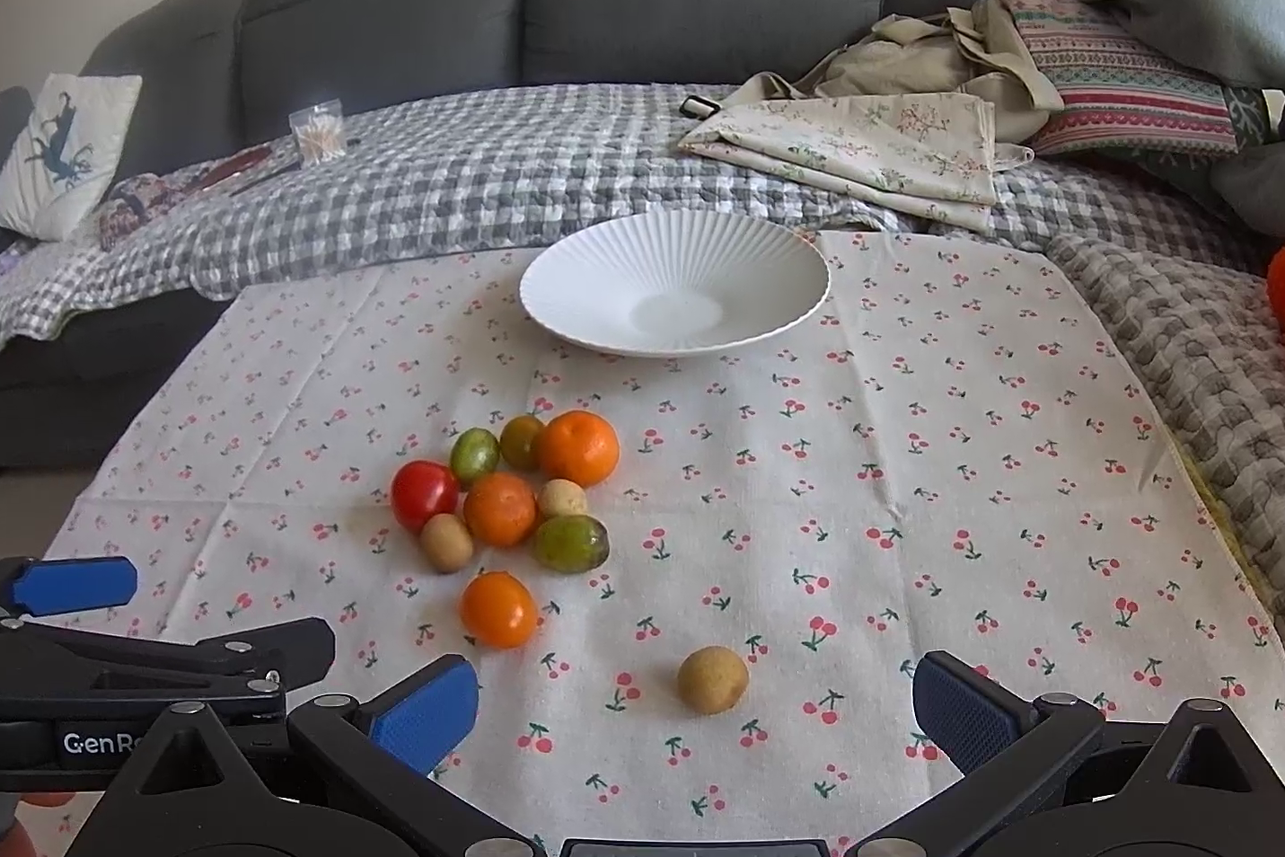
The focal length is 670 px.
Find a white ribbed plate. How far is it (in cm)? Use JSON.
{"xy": [663, 280], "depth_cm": 49.2}
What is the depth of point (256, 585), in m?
0.311
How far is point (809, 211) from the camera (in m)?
0.544
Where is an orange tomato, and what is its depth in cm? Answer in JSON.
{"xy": [578, 446], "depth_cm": 33.6}
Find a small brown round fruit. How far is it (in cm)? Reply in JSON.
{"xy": [713, 677], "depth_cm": 25.2}
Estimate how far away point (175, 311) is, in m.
0.575
